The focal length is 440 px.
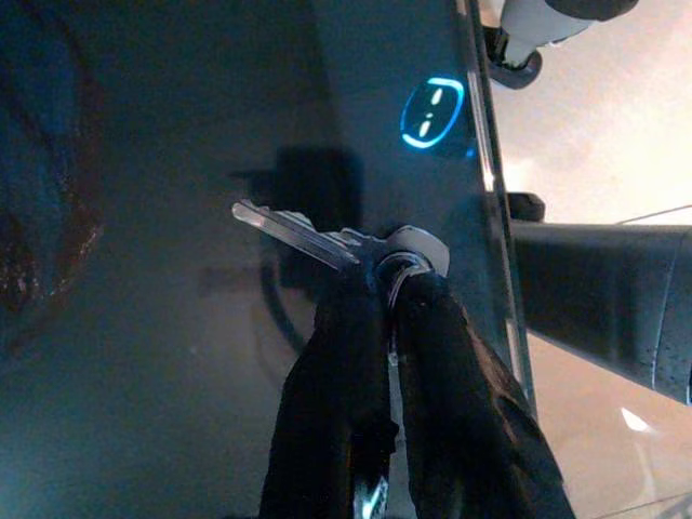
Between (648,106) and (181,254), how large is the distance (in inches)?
31.80

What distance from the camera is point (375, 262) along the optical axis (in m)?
0.103

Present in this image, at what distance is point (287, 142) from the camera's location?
13.2 cm

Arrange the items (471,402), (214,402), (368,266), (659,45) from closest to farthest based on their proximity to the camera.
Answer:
(471,402) → (368,266) → (214,402) → (659,45)

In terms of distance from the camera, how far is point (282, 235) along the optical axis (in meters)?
0.116

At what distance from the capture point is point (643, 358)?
18.8 centimetres

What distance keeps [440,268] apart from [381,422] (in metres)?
0.052

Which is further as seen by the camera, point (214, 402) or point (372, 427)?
point (214, 402)

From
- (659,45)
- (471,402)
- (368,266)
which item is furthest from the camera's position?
(659,45)

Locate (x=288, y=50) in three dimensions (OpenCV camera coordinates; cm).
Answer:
(-1.8, -6.2, 13.0)

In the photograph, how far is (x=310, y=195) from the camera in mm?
133

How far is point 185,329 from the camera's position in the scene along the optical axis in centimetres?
13.5

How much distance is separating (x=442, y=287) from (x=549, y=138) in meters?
0.715

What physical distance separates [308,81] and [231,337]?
3.18 inches

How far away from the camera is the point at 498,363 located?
0.238 ft

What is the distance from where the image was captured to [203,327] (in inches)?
5.32

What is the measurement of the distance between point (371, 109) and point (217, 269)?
0.219ft

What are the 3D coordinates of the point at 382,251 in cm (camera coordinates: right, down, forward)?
(0.8, -0.2, 10.6)

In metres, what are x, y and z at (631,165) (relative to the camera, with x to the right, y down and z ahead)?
(0.462, -0.154, 0.716)

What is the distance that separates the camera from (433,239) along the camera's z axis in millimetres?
111

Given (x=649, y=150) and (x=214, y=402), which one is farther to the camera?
(x=649, y=150)

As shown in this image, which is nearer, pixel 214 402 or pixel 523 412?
pixel 523 412

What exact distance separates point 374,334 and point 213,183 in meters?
0.082
